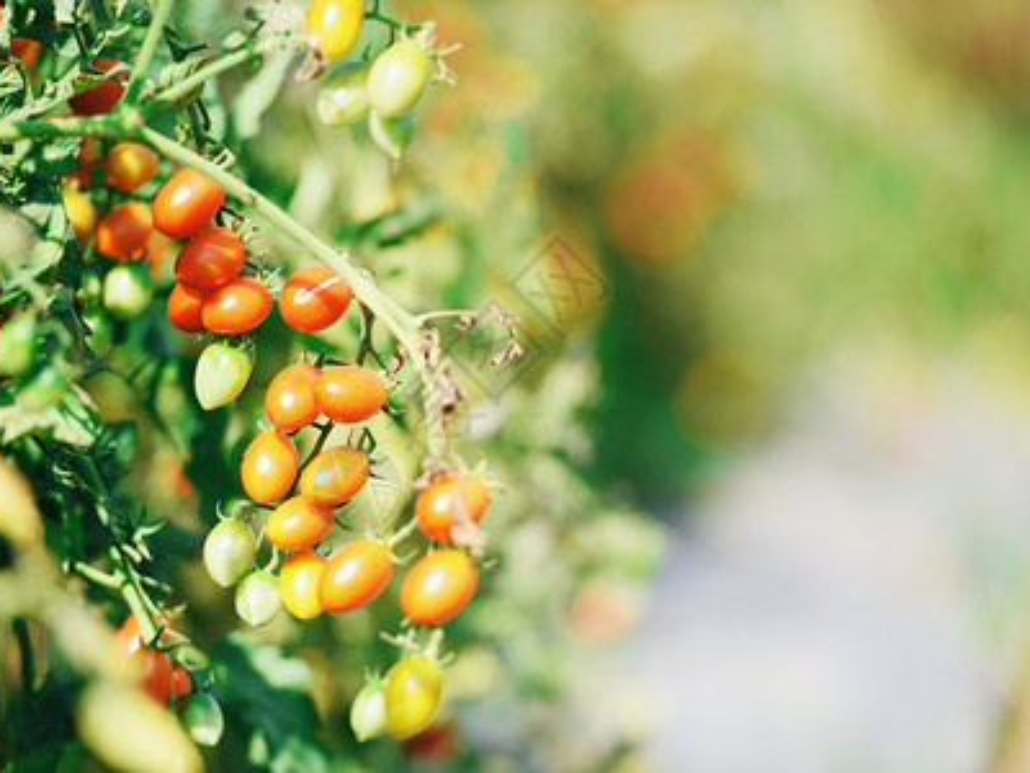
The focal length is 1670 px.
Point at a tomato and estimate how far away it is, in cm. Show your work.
Position in the image: (413, 696)
Opposite edges: (400, 738), (421, 655)
Size in the image = √((421 - 400)² + (738 - 655)²) = 86 px
Actual size ≈ 3.6 cm
Depth = focal length · actual size / size in the image = 1670 · 3.6 / 86 = 69.9 cm
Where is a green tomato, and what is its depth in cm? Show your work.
Position in the image: (397, 78)
Opposite edges: (382, 117), (415, 42)
Size in the image = √((415 - 382)² + (117 - 42)²) = 82 px
Actual size ≈ 3.3 cm
Depth = focal length · actual size / size in the image = 1670 · 3.3 / 82 = 67.2 cm
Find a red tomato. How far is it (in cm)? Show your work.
Position in the image: (269, 467)
Opposite edges: (261, 503), (279, 431)
Size in the image = √((279 - 261)² + (503 - 431)²) = 74 px
Actual size ≈ 3.1 cm
Depth = focal length · actual size / size in the image = 1670 · 3.1 / 74 = 70.0 cm
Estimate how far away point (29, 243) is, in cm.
65.4
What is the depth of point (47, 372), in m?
0.60
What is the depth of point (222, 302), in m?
0.69
